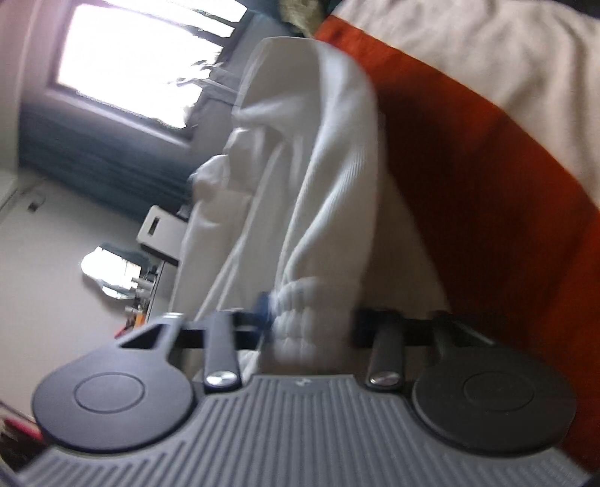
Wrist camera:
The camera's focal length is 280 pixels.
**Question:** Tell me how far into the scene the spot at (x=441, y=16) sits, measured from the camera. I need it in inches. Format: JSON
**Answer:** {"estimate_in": 8.1}

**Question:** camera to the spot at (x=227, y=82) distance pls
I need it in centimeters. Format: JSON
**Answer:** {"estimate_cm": 149.1}

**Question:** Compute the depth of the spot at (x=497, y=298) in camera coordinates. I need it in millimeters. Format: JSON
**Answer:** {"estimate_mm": 104}

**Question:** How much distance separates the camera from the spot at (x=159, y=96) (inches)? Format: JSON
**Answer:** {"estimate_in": 64.9}

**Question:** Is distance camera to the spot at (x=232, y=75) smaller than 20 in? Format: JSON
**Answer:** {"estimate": false}

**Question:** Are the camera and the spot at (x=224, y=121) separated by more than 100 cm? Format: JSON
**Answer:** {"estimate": true}

